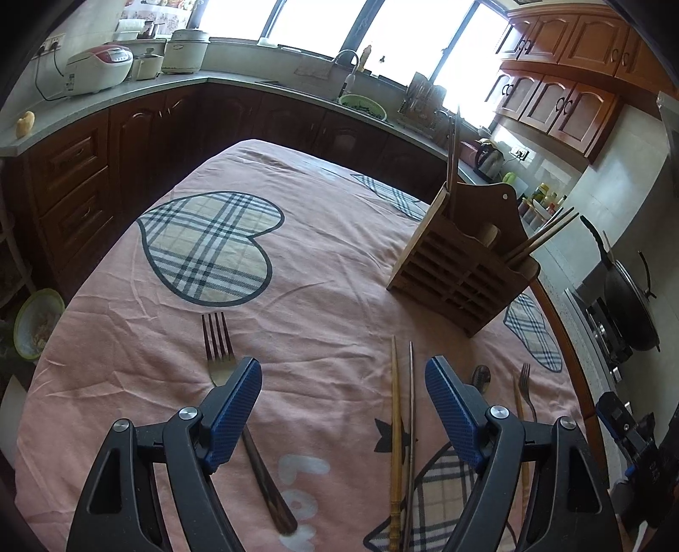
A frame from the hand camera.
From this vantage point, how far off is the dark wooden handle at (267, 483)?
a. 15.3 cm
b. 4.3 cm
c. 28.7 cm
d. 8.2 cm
a

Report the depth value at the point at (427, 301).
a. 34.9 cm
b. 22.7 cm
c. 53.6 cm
a

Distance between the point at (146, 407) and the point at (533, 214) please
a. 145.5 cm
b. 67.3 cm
a

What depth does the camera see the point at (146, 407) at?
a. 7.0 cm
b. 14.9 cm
b

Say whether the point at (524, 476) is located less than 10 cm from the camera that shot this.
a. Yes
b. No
b

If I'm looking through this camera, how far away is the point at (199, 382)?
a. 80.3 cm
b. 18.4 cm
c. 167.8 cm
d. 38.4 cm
b

